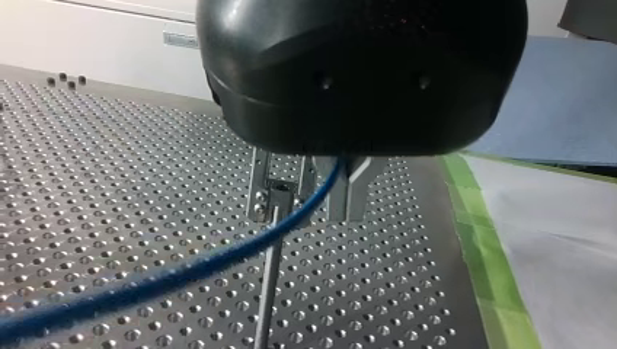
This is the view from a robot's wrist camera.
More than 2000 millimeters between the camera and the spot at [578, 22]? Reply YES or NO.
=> NO.
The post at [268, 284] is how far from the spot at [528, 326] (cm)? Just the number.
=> 21.9
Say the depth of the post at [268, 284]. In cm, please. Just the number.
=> 24.4
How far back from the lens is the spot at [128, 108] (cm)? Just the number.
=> 60.0
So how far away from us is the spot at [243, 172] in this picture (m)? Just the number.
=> 0.491
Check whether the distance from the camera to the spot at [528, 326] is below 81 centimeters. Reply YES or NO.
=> YES.
